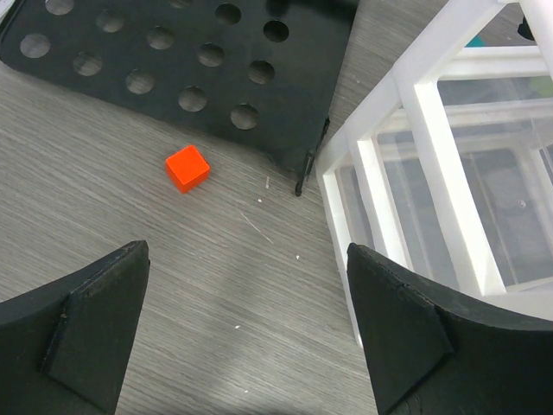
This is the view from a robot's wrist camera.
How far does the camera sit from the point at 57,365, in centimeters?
about 7.8 cm
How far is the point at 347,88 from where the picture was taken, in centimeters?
about 36.2 cm
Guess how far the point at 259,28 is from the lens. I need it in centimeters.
about 33.4 cm
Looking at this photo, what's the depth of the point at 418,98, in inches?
about 7.7 in
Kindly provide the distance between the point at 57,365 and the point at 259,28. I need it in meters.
about 0.323 m
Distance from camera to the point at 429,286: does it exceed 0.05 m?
yes
